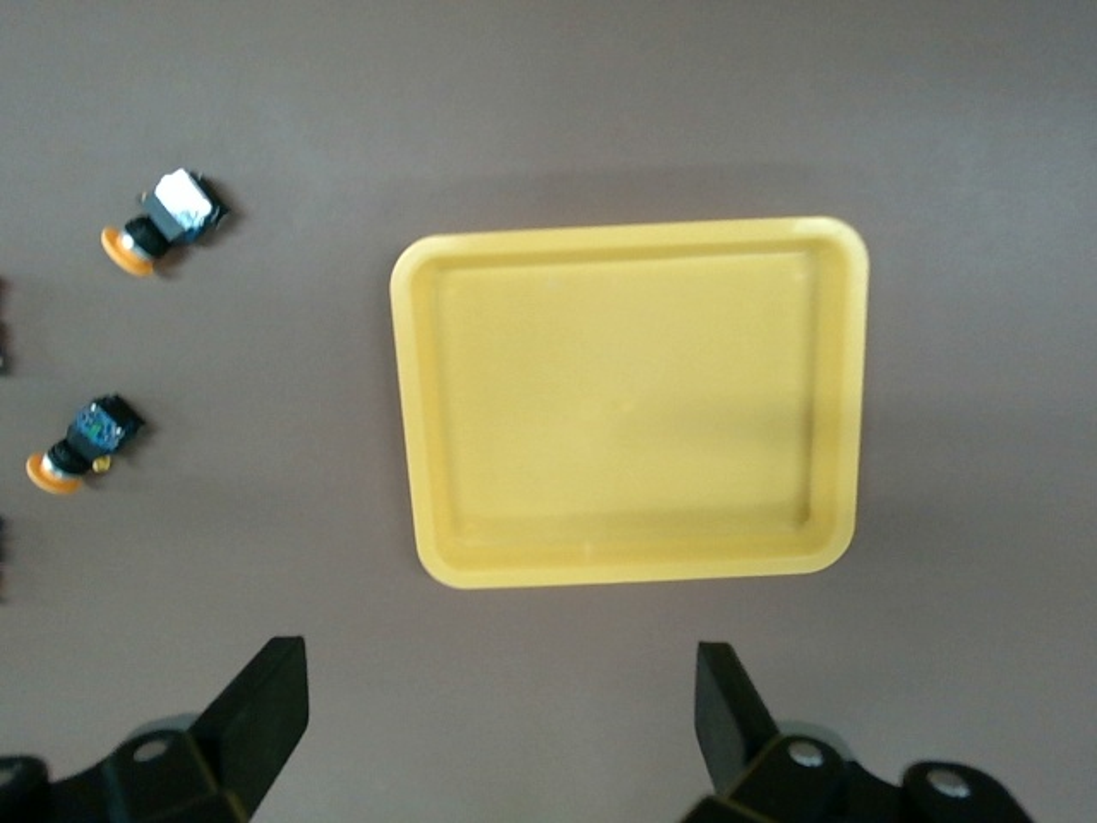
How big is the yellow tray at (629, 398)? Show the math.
Real size ≈ 33.3 cm
Edges: (404, 414), (861, 392)
Size in the image = sqrt((861 - 404)^2 + (414 - 392)^2) = 458 px
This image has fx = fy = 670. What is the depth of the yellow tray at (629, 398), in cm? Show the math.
Distance = focal length * real size / size in the image = 670 * 33.3 / 458 = 48.7 cm
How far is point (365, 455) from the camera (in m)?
0.519
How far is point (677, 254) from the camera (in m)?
0.474
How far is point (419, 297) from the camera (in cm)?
47.1
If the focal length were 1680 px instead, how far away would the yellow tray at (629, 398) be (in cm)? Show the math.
Distance = focal length * real size / size in the image = 1680 * 33.3 / 458 = 122.1 cm
